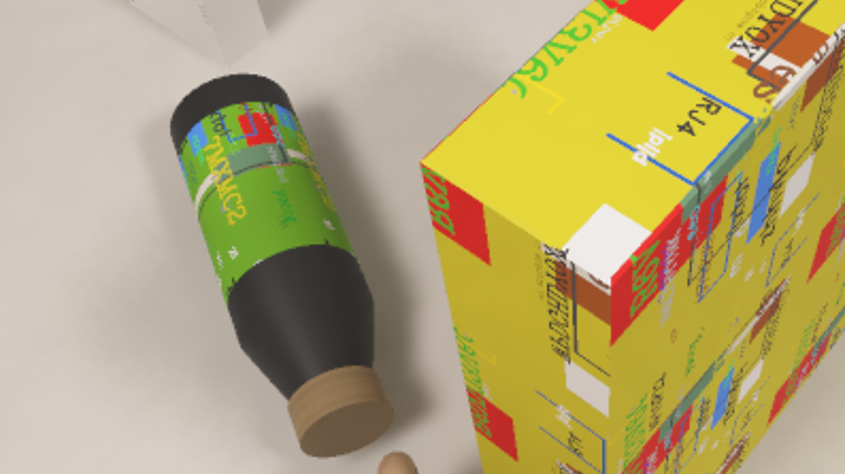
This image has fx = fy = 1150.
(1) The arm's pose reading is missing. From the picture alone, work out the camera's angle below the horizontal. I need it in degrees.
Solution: 55
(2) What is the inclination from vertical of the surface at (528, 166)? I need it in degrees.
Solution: 90
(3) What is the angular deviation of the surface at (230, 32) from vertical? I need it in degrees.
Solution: 0
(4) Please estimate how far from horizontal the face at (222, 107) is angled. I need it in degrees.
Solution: 3
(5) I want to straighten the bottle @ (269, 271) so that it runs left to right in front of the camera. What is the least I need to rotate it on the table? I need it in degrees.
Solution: 69
